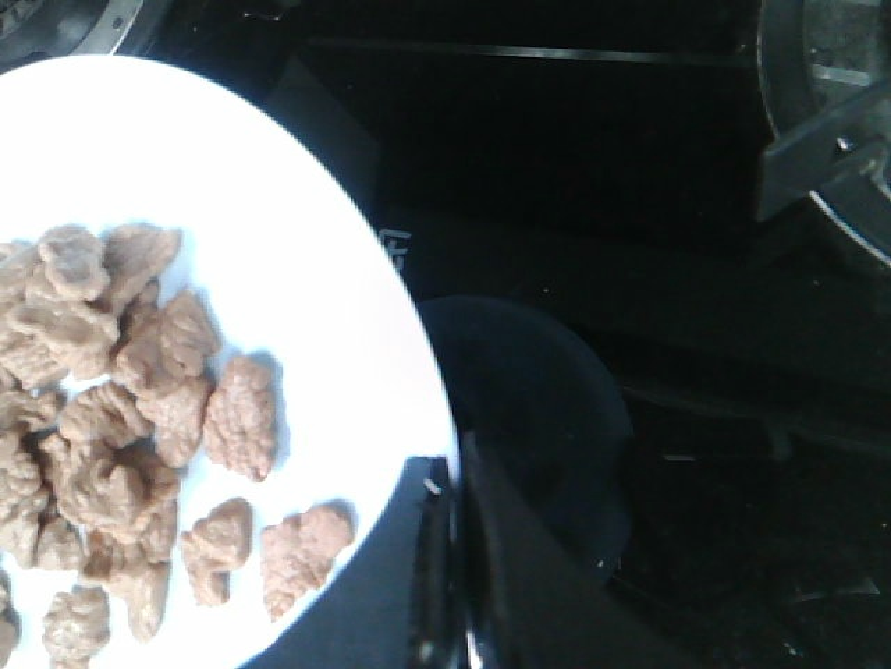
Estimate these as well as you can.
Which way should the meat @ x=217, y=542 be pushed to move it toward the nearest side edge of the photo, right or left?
Left
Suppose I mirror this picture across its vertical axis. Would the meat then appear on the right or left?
Right
